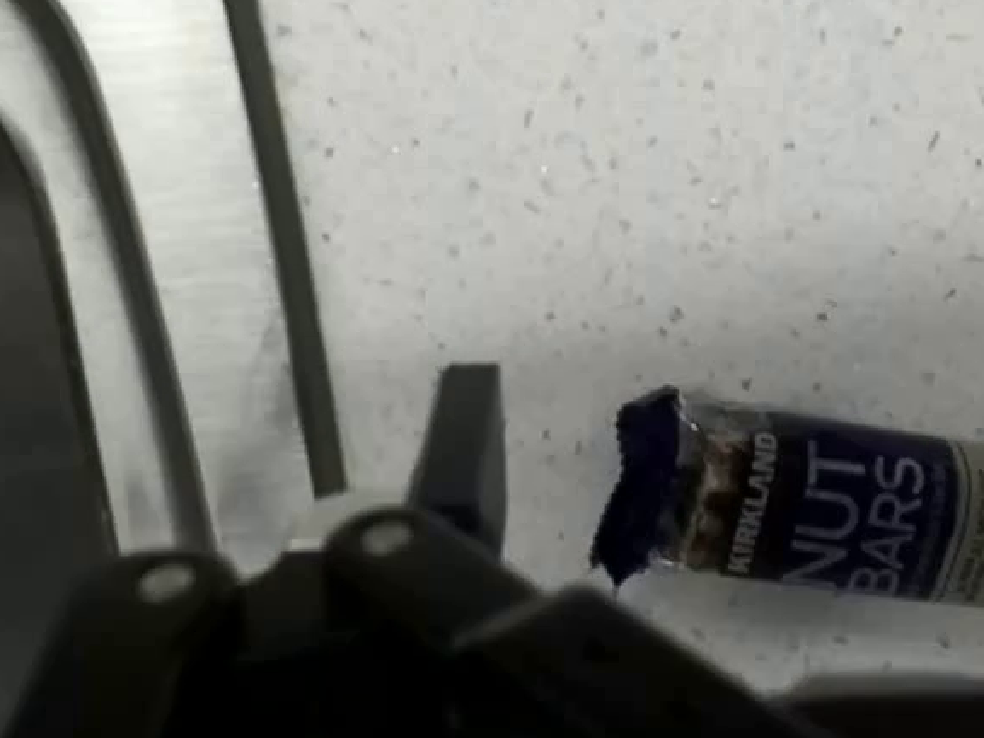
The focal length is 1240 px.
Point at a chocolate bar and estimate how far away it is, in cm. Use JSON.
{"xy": [763, 493], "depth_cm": 25.0}
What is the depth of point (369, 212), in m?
0.254
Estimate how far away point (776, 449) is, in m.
0.251
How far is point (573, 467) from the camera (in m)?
0.267
